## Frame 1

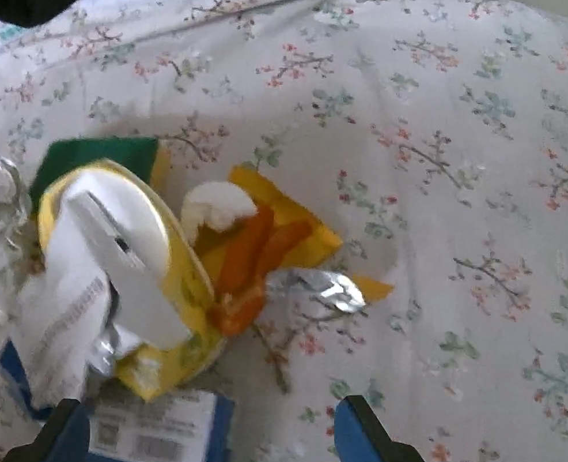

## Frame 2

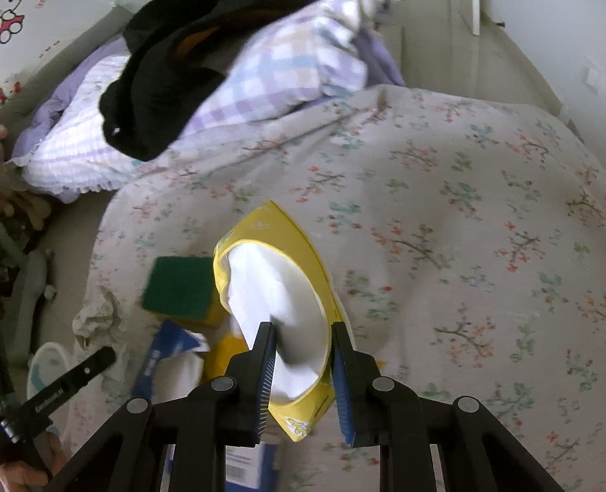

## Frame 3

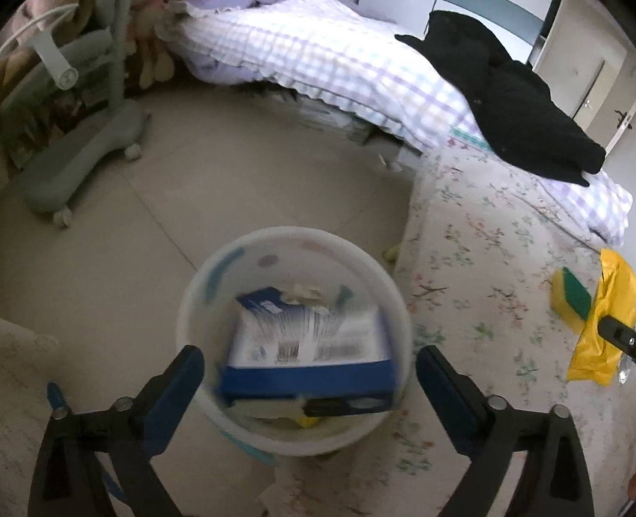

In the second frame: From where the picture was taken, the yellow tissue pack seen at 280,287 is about 108 mm away.
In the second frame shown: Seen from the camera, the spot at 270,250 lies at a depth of 108 mm.
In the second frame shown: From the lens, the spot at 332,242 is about 232 mm away.
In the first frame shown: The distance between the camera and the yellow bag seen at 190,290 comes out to 148 mm.
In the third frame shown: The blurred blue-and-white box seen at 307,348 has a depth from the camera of 189 mm.
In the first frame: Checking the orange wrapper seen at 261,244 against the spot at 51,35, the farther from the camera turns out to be the spot at 51,35.
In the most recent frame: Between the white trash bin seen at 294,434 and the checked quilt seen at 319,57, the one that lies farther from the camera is the checked quilt.
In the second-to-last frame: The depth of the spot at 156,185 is 332 mm.
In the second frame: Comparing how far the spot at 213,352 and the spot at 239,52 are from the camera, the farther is the spot at 239,52.
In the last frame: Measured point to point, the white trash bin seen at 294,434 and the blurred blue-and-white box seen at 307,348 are 69 mm apart.
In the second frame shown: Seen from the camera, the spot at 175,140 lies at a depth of 314 mm.
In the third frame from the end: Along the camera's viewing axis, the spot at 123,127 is 275 mm out.
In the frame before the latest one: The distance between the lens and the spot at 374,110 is 278 mm.
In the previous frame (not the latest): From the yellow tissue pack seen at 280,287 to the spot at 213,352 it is 124 mm.
